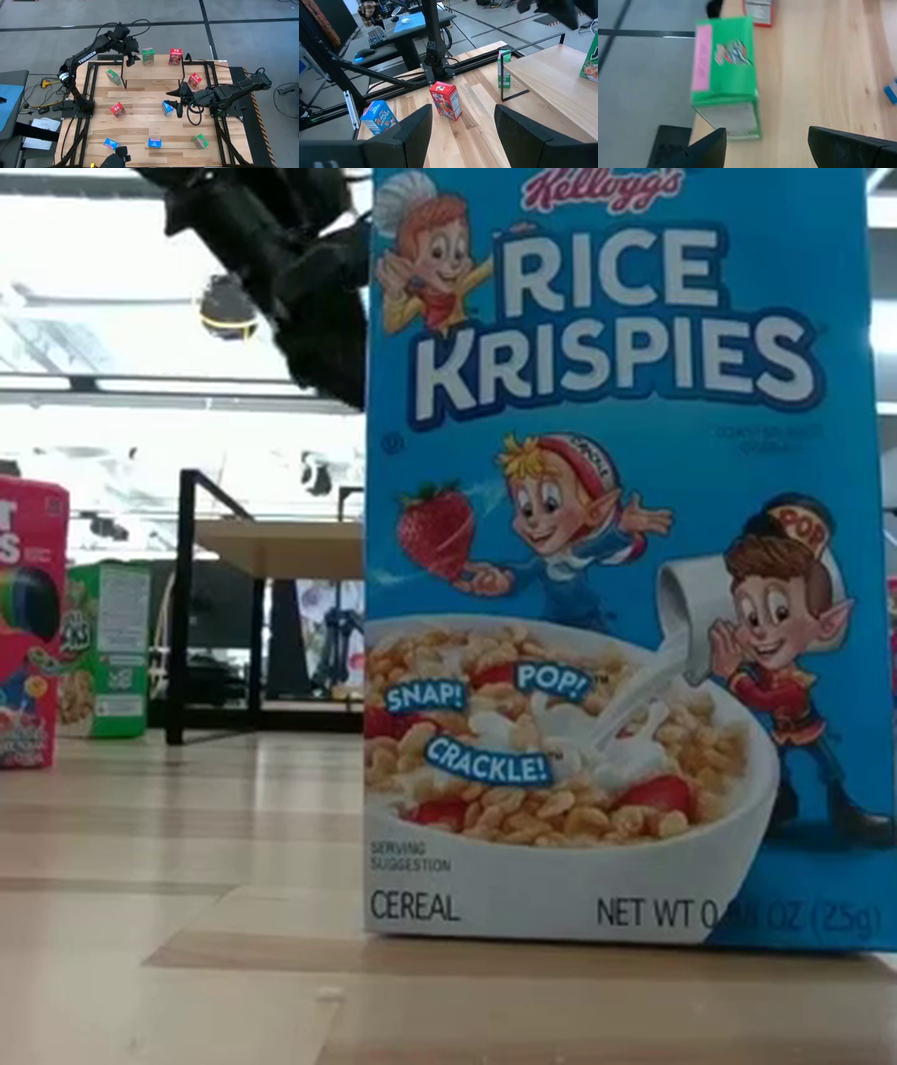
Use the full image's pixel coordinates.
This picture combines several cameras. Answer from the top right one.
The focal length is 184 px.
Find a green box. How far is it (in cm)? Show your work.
Position in the image: (725, 74)
Opposite edges: (692, 81), (756, 76)
Size in pixels = √((756 − 692)² + (81 − 76)²) = 64 px
Physical size ≈ 4.1 cm
Depth = focal length × physical size ÷ size in pixels = 184 × 4.1 ÷ 64 = 11.8 cm
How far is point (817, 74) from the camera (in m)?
0.24
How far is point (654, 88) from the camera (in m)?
1.35
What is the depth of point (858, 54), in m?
0.42
